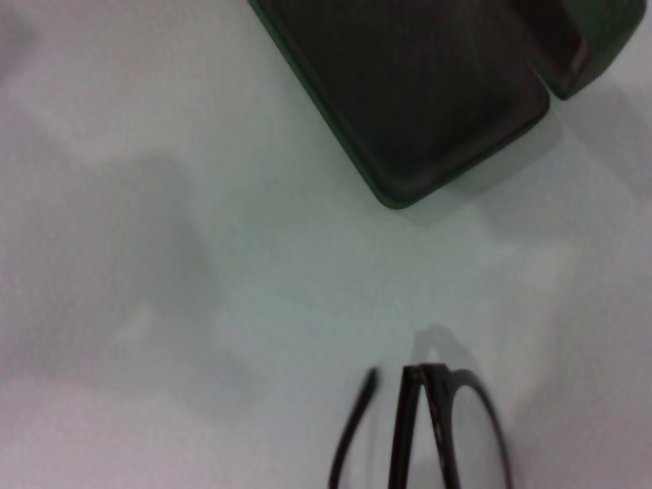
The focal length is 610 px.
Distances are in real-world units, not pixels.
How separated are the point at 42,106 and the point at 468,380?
16.6 centimetres

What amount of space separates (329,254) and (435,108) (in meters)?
0.058

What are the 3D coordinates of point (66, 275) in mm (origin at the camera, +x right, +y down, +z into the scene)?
(-85, 9, 199)

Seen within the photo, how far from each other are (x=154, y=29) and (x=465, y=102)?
0.108m

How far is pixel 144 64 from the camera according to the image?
0.687ft

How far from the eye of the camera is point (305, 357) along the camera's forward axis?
0.198m

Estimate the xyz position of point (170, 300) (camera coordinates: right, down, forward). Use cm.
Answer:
(-5.2, 1.7, 19.9)

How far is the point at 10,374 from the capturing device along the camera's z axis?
7.67 inches

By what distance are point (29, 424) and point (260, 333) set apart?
0.249ft

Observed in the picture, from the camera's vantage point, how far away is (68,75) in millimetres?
208

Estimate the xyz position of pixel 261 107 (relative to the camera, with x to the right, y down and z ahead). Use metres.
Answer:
(-0.024, -0.047, 0.208)

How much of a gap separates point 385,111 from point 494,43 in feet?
0.137

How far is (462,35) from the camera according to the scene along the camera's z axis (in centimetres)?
20.0

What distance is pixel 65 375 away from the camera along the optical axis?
19.5 cm

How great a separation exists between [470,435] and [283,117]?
0.393ft

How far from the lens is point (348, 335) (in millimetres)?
199

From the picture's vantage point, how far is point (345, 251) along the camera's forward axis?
7.98 inches

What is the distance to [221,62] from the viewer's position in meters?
0.210
